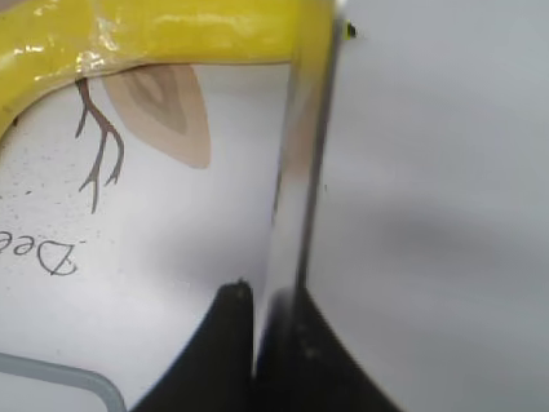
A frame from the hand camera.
The 3D distance between the spot at (213, 240) and the spot at (317, 91) comes to 7.8 centimeters.
The 3D distance between the spot at (364, 39) and the spot at (445, 173) comes to 6.8 centimeters.
The 3D distance between the spot at (113, 213) and the spot at (31, 191) comes to 3.5 centimeters.
In camera coordinates, the spot at (364, 39) has a depth of 27.3 centimeters.
The camera is separated from the spot at (317, 91) by 27.1 centimeters.
